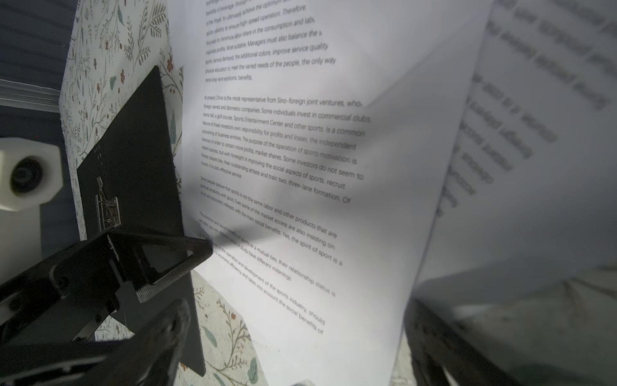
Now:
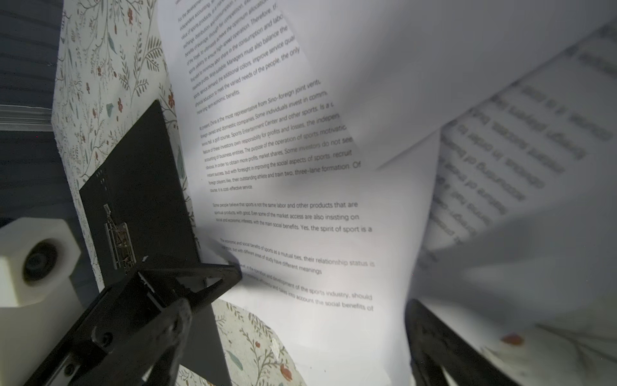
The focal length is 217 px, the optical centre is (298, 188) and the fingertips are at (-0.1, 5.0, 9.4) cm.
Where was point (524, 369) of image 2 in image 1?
[507, 314]
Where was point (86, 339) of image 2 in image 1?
[43, 276]
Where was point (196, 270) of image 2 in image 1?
[167, 239]
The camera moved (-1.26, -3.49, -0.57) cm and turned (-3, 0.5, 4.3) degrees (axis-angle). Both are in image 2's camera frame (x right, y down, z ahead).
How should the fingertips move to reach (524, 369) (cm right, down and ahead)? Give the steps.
Same point in image 1: (507, 314)
Lens distortion: small
Without the rotation = (507, 314) rotated by (3, -0.5, -4.3) degrees = (506, 283)
Shift in y = 283 - 369 = -86 px
Pixels from centre = 283 - 188 = 95 px
Depth = (focal length * move down - pixels from centre * move ahead) / shift = (217 * (-3.49) - 95 * (-0.57)) / (-86) = (-757.33 - (-54.15)) / (-86) = -703.18 / (-86) = 8.2 cm
Right of the camera ≈ 8.6 cm
Down from the camera ≈ 6.4 cm
From the fingertips = (right, down, depth) - fingertips = (8.6, 6.4, 8.2) - (-0.1, 5.0, 9.4) = (8.7, 1.4, -1.2) cm
Would closing now pinch that exact spot? no
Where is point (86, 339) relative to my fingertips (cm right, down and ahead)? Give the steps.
Same point in image 1: (43, 276)
Lens distortion: small
Without the rotation = (43, 276) rotated by (3, -0.5, -4.3) degrees = (51, 282)
Shift in y = 282 - 339 = -57 px
Pixels from centre = 282 - 188 = 94 px
Depth = (focal length * move down - pixels from centre * move ahead) / shift = (217 * (-3.49) - 94 * (-0.57)) / (-57) = (-757.33 - (-53.58)) / (-57) = -703.75 / (-57) = 12.3 cm
Right of the camera ≈ -12.0 cm
Down from the camera ≈ 8.1 cm
From the fingertips = (right, down, depth) - fingertips = (-12.0, 8.1, 12.3) - (-0.1, 5.0, 9.4) = (-11.9, 3.1, 2.9) cm
Would closing now pinch that exact spot? no
